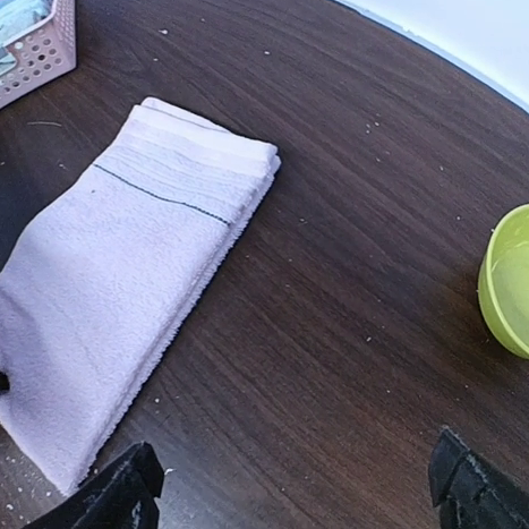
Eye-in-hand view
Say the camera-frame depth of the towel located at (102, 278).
26.0 centimeters.
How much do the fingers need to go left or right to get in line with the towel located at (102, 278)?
Left 14.1 centimeters.
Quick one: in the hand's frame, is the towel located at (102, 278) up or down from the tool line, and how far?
Down 2.8 centimeters.
